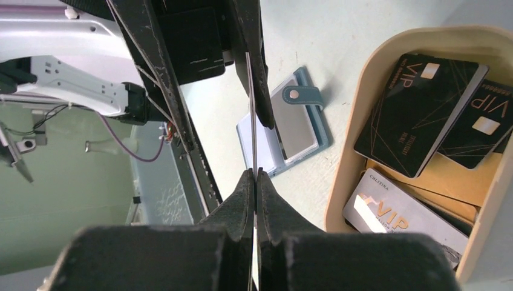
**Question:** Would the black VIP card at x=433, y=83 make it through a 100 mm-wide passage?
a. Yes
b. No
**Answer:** a

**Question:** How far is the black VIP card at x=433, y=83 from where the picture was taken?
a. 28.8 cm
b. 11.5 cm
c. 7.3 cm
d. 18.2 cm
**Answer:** d

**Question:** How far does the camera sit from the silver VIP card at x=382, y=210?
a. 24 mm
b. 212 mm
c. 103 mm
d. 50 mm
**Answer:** b

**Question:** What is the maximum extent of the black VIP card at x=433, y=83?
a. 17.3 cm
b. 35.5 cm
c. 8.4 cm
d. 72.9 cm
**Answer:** c

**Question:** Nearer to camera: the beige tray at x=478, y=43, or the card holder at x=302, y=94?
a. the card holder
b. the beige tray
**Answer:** b

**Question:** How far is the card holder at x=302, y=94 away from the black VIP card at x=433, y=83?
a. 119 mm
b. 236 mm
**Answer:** a

